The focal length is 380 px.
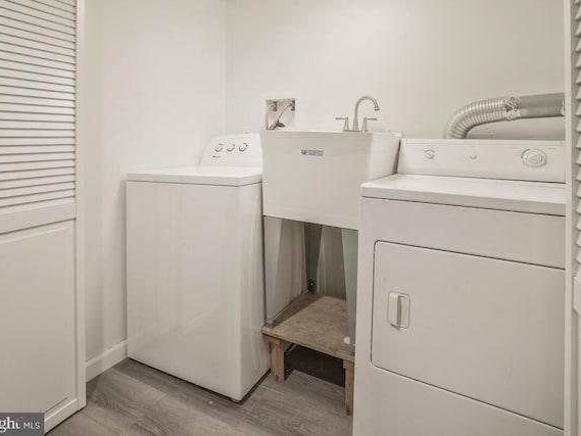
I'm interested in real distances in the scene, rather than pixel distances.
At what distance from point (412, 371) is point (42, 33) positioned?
5.48 ft

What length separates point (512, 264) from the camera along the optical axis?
1033mm

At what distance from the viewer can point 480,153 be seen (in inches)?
60.9

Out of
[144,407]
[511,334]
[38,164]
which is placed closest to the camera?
[511,334]

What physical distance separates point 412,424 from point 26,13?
1.84 m

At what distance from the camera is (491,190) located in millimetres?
1179

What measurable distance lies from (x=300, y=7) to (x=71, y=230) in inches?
66.4

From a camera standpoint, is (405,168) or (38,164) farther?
(405,168)

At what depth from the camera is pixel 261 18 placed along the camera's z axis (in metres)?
2.31

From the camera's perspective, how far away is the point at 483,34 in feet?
5.63

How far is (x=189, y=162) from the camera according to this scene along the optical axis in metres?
2.26

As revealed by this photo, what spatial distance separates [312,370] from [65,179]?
141cm

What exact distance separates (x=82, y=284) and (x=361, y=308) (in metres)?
1.11

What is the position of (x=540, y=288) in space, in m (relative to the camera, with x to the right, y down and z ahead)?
(0.68, 0.19, 1.00)

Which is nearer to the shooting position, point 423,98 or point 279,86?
point 423,98

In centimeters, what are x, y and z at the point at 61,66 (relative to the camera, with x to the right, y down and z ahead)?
(-82, -54, 138)

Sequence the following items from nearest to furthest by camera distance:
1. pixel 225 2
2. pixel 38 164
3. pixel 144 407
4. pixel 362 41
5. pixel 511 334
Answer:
pixel 511 334, pixel 38 164, pixel 144 407, pixel 362 41, pixel 225 2

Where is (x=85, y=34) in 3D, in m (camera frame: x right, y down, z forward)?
(-0.87, -0.78, 1.63)

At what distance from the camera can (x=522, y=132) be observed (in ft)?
5.50

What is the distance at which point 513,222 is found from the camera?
1021 mm

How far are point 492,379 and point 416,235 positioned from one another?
0.47 m

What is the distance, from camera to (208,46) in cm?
233

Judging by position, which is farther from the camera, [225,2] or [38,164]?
[225,2]
